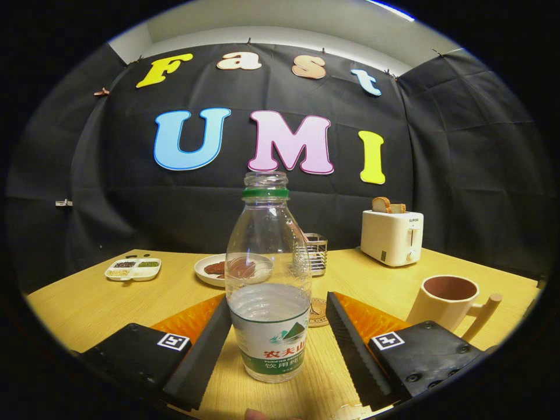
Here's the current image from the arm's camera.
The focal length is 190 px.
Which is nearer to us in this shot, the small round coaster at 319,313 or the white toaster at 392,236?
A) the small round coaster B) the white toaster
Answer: A
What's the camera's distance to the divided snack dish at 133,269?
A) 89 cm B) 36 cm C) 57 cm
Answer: B
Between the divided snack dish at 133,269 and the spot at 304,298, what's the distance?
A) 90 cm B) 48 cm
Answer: B
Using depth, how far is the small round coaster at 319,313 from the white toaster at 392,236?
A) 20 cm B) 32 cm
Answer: B
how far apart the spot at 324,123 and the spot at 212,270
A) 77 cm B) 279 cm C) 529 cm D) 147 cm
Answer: A
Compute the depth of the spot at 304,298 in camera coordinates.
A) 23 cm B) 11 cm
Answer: B
